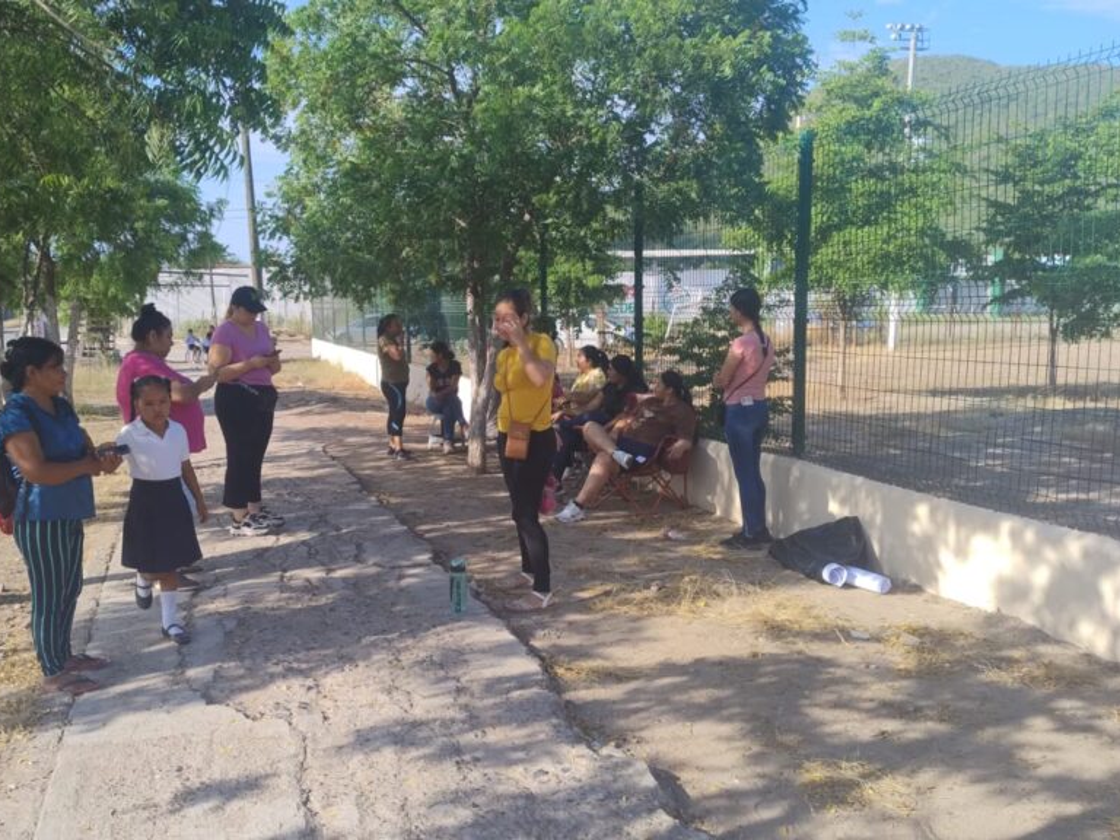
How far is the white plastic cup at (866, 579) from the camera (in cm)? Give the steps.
Endpoints: (848, 575), (892, 587)
Actual size ≈ 25.3 cm
Size in the image = √((892 - 848)² + (587 - 575)²) = 46 px
Focal length ≈ 1000 px
Distance = focal length · actual size / size in the image = 1000 · 25.3 / 46 = 550.0 cm
